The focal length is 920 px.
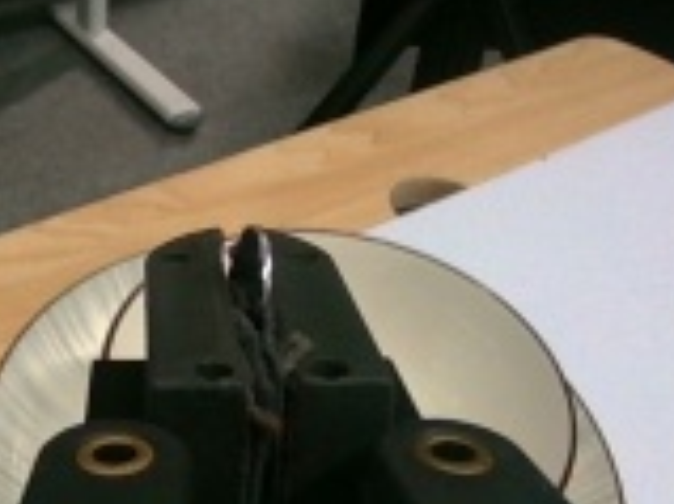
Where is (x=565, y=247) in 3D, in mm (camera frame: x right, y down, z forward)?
(94, -1, 421)

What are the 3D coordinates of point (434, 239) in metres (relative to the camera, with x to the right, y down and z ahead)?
(0.039, -0.005, 0.407)

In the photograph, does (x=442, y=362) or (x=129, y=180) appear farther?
(x=129, y=180)

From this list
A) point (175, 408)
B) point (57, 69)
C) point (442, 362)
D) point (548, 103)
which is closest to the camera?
point (175, 408)

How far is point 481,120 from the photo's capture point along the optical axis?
53.7 cm

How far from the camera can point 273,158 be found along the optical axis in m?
0.47

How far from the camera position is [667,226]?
0.45 metres

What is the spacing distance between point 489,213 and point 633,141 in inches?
4.56

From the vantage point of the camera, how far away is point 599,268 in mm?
412

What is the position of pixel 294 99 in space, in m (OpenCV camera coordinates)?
(-0.085, -0.285, 1.754)

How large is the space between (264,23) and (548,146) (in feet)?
5.06

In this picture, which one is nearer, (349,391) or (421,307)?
(349,391)

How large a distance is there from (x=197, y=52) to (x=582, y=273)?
1532 millimetres

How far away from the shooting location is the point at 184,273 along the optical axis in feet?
0.33

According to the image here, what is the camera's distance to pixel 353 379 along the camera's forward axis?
8.1 centimetres

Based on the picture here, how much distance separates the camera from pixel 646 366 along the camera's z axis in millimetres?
369

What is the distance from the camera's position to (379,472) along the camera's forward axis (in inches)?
3.02

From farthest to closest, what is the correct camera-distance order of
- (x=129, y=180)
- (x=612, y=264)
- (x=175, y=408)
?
(x=129, y=180), (x=612, y=264), (x=175, y=408)

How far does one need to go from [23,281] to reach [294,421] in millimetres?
314

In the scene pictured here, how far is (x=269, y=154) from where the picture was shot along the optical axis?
47.8cm

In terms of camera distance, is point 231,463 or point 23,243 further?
point 23,243

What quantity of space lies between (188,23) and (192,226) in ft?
5.26

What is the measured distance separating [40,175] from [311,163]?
1060 mm
